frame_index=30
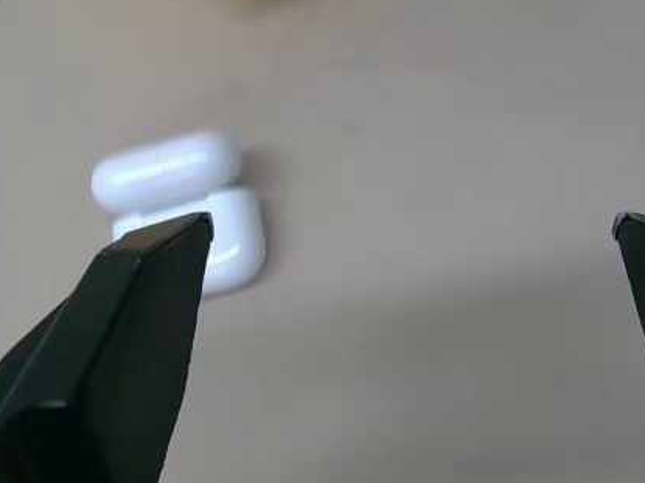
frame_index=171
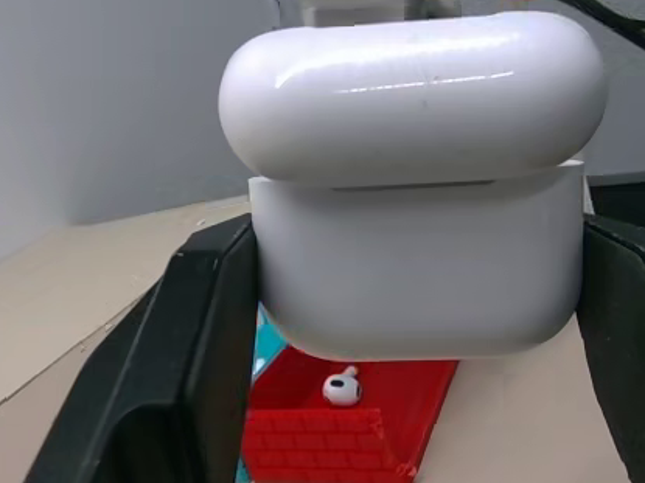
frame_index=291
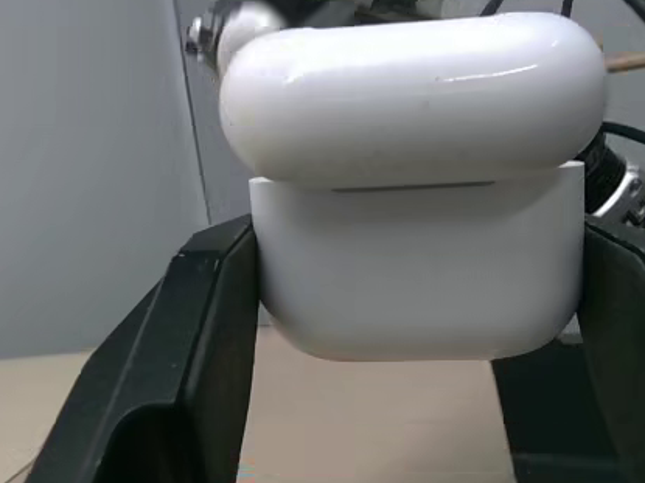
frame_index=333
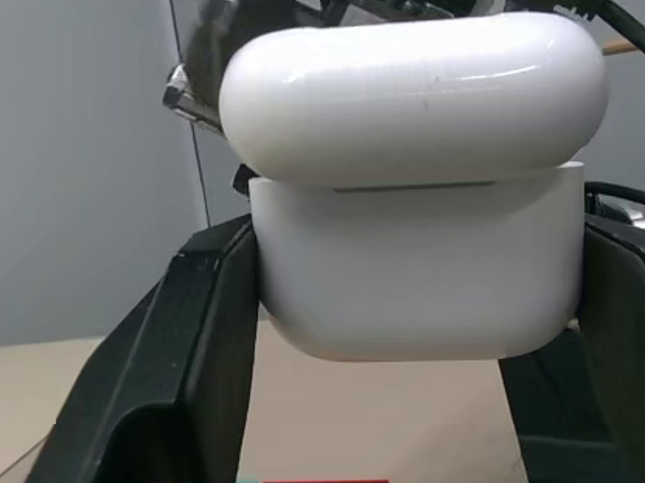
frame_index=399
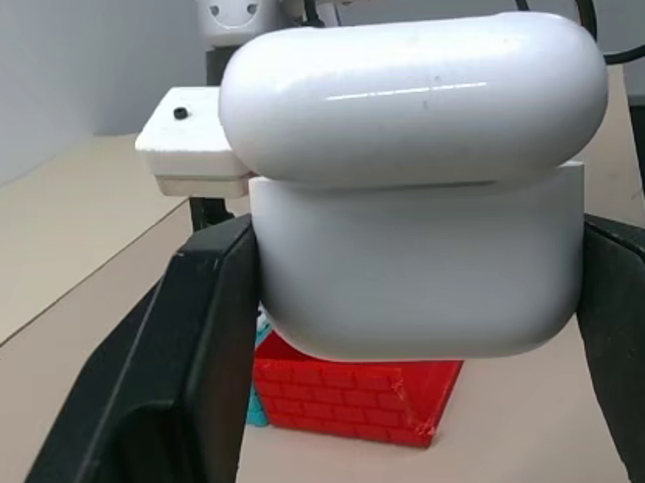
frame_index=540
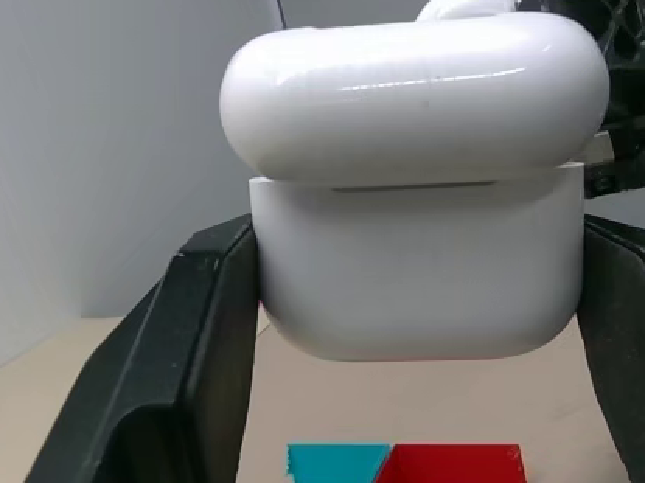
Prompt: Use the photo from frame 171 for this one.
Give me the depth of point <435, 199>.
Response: Approximately 0.084 metres.

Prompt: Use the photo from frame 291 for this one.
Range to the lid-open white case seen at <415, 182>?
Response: Approximately 0.081 metres.

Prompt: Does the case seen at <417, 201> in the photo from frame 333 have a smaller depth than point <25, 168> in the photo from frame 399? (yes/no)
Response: Yes.

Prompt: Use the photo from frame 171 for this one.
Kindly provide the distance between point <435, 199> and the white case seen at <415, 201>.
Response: Approximately 0.003 metres.

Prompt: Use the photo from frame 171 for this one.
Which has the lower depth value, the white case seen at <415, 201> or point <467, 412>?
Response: The white case seen at <415, 201>.

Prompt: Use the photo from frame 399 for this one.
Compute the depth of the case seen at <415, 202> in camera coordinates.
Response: Approximately 0.086 metres.

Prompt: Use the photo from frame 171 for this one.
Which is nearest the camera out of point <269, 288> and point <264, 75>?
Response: Point <264, 75>.

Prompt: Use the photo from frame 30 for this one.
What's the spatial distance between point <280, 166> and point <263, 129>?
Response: Approximately 0.017 metres.

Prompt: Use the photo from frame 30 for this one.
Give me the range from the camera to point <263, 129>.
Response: Approximately 0.223 metres.

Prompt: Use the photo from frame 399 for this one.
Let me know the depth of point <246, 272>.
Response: Approximately 0.091 metres.

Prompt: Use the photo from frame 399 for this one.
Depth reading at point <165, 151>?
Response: Approximately 0.227 metres.

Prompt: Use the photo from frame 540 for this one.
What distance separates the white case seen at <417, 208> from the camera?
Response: Approximately 0.085 metres.

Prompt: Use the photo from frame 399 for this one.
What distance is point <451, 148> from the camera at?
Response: Approximately 0.075 metres.

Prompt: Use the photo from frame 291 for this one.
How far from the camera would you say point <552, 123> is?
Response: Approximately 0.072 metres.

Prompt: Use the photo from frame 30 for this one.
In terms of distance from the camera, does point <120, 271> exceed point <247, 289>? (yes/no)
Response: No.

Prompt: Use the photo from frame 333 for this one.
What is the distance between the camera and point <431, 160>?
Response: Approximately 0.075 metres.

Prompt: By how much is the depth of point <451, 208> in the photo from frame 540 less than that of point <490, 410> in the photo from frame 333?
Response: 0.370 metres.

